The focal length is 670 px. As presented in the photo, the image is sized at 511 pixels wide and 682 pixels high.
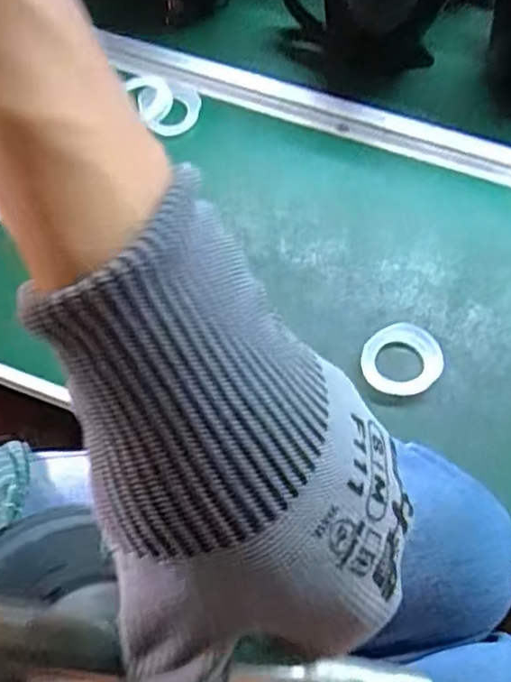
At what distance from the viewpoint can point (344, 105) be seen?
662 millimetres

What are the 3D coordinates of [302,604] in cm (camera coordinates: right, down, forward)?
(1.1, 6.2, 16.2)

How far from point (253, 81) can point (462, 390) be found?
35.6 cm

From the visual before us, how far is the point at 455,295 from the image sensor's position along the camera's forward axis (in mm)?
568

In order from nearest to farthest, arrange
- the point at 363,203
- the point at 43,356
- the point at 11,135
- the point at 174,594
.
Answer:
the point at 11,135 < the point at 174,594 < the point at 43,356 < the point at 363,203

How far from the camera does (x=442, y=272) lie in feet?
1.89

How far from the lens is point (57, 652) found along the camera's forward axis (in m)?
0.18

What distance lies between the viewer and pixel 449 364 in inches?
21.38

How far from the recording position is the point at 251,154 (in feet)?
2.03

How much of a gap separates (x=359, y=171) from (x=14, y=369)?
1.158ft

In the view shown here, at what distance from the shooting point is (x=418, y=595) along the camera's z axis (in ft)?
1.12

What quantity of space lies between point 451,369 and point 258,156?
25.7cm

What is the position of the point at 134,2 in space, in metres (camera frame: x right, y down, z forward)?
(-0.128, -0.359, 0.692)

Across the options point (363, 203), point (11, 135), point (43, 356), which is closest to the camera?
point (11, 135)

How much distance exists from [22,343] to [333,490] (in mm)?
379

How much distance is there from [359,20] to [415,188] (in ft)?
0.57

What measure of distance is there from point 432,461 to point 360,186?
0.31m

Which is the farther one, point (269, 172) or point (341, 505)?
point (269, 172)

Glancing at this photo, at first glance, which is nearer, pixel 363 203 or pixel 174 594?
pixel 174 594

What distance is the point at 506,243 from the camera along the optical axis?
23.40 inches

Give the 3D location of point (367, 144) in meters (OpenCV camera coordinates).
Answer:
(0.107, -0.188, 0.644)

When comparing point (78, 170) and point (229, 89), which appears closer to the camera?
point (78, 170)

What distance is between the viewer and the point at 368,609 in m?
0.17
